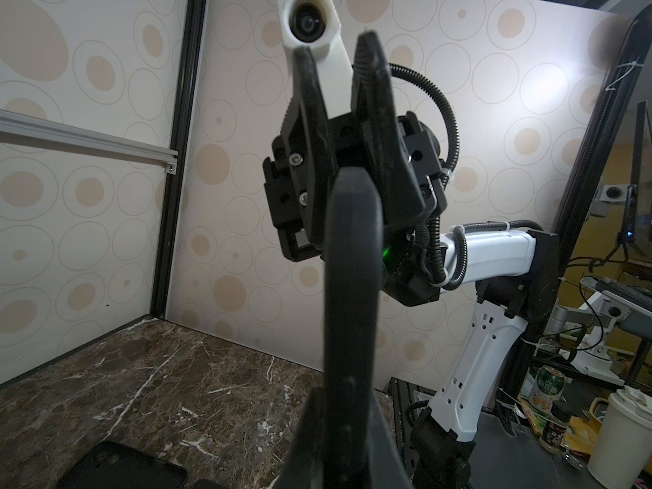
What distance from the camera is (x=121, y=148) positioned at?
61.4 cm

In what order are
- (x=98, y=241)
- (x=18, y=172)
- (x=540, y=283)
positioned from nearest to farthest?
(x=540, y=283)
(x=18, y=172)
(x=98, y=241)

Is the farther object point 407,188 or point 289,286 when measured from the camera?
point 289,286

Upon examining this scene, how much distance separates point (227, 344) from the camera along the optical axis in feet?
2.452

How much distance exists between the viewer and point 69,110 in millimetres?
531

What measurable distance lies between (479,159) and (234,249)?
690mm

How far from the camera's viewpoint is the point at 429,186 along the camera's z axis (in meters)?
0.155

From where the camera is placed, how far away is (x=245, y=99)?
2.444 ft

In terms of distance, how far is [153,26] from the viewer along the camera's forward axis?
25.46 inches

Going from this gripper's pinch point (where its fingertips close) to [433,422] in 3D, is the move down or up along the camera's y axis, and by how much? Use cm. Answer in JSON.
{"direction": "down", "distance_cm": 21.2}

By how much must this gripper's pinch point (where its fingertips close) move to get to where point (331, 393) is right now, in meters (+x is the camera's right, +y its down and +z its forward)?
(-0.003, -0.024, -0.040)

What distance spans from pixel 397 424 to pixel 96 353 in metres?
0.679

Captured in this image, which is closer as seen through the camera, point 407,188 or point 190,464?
point 407,188

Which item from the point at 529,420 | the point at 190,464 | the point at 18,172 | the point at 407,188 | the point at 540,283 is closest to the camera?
the point at 407,188

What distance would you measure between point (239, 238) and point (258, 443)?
48.1 cm

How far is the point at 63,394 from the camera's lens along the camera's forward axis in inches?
20.15

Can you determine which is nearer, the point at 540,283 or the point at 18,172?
the point at 540,283

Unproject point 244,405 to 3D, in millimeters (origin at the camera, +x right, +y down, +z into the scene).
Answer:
(-165, 309, 572)

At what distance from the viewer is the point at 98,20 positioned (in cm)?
54.1

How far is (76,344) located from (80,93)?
506 mm

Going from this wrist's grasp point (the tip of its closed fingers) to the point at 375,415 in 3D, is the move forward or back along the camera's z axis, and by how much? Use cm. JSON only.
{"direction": "back", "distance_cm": 1.8}

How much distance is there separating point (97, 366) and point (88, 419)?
0.456ft

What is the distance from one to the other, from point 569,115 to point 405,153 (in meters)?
0.773

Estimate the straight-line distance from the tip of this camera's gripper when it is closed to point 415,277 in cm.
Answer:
16.7

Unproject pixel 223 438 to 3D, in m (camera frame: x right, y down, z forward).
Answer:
(-0.180, 0.321, 0.493)

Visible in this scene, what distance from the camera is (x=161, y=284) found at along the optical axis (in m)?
0.838

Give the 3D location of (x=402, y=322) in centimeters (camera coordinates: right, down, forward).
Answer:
(21.3, 20.1, 75.0)
